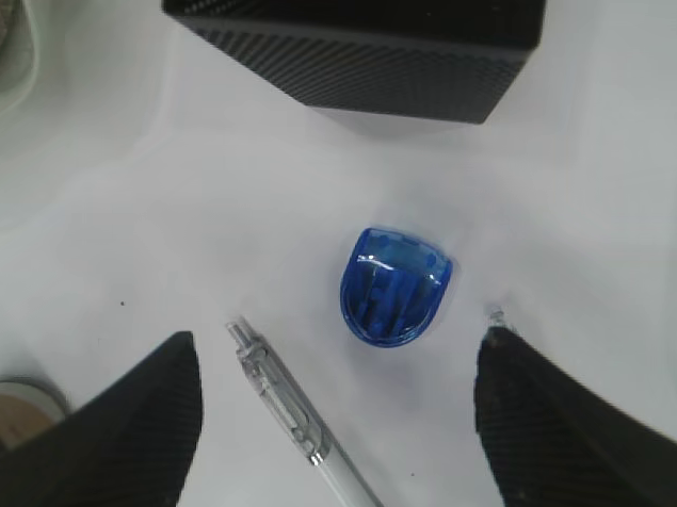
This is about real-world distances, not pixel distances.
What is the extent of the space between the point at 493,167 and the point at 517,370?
11.4 centimetres

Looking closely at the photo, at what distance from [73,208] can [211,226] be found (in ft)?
0.21

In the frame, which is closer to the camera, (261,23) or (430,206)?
(261,23)

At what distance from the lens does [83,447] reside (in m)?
0.07

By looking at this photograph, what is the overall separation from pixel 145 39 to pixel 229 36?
0.12 meters

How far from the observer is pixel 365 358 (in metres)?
0.21

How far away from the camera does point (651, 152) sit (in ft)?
0.60

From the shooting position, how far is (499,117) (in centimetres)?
19.1

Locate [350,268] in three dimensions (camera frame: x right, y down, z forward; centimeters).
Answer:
(0.4, 0.6, 19.2)

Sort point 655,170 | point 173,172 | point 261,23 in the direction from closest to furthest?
point 261,23, point 655,170, point 173,172

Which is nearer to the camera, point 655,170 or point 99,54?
point 655,170

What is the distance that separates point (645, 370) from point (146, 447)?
0.17 m

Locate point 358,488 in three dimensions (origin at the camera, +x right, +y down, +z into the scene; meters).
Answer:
(0.008, 0.092, 0.209)

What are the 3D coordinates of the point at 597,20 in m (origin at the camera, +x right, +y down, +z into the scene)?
(0.091, -0.082, 0.181)

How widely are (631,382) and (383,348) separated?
90mm

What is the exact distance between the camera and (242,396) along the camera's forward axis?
220 millimetres

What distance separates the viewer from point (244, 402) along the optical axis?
0.22m

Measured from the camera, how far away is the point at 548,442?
84 mm

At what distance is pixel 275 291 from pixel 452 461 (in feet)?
0.31

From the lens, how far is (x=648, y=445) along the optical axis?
73 mm

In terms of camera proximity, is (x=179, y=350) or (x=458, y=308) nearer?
(x=179, y=350)

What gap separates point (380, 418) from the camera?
0.691 ft

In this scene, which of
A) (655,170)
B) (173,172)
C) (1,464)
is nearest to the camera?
(1,464)
